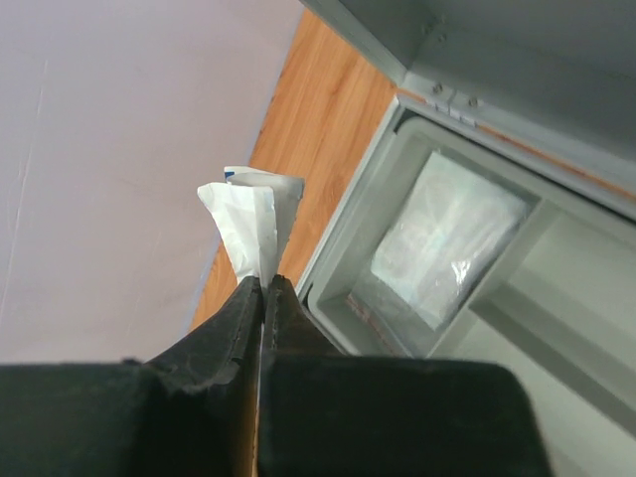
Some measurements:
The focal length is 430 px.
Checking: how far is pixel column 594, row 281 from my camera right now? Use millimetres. 219 millimetres
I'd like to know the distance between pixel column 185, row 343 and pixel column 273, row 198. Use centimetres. 6.3 centimetres
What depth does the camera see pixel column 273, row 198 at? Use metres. 0.137 metres
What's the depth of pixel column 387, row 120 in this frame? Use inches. 9.9 inches
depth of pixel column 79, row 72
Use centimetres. 33.9 centimetres
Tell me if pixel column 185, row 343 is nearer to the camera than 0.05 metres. no
